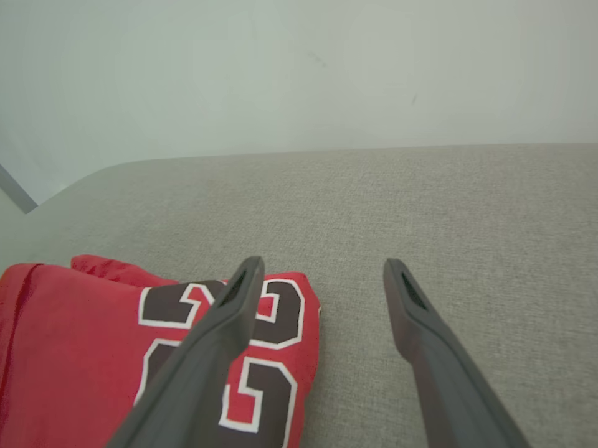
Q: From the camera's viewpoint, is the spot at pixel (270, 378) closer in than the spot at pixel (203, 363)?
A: nope
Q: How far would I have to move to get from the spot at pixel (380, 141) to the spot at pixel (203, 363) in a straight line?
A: 55.3 cm
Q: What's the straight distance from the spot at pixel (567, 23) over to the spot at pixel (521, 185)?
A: 30.0 cm
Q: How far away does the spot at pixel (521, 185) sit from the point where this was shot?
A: 24.7 cm
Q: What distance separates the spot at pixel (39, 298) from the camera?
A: 19.3 cm
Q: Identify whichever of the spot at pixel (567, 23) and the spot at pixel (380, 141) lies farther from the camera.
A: the spot at pixel (380, 141)
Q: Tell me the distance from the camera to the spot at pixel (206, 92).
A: 64.3 cm
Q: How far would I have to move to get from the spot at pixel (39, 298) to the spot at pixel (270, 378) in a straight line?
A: 15.5 cm
